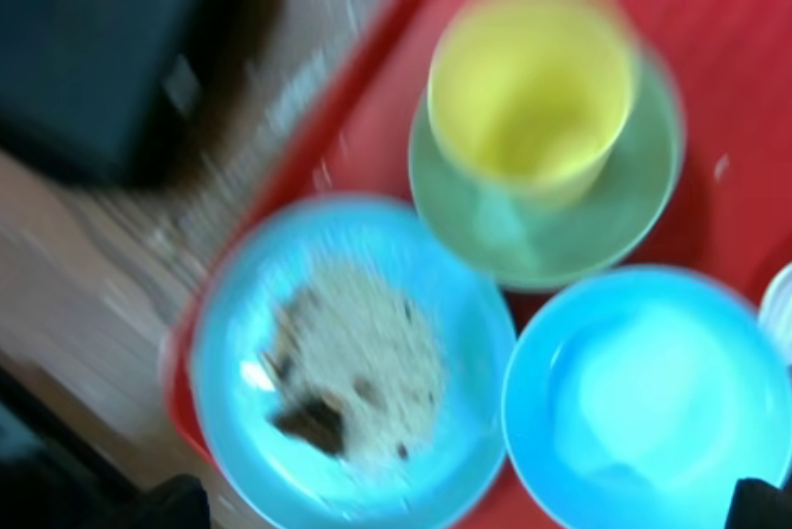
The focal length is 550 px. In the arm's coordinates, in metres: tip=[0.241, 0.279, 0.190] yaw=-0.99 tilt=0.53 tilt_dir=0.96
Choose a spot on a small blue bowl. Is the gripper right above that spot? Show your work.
Small blue bowl: at (650, 406)
Going straight down, the gripper lands at: (548, 394)
Gap right in the picture: about 0.050 m
Gap up in the picture: about -0.005 m
Picture right, in the arm's axes = (cos(yaw), sin(yaw)) = (cos(-0.99), sin(-0.99)) = (0.549, -0.836)
Picture up, in the arm's axes = (-sin(yaw), cos(yaw)) = (0.836, 0.549)
Move = gap right * picture right + gap up * picture up = 0.050 * (0.549, -0.836) + (-0.005) * (0.836, 0.549) = (0.023, -0.045) m
New position = tip + move = (0.241, 0.279) + (0.023, -0.045) = (0.264, 0.234) m
Distance to move = sqrt(0.023^2 + (-0.045)^2) = 0.051 m
Lined up (within 0.02 m)? 0.051 >= 0.02, so no
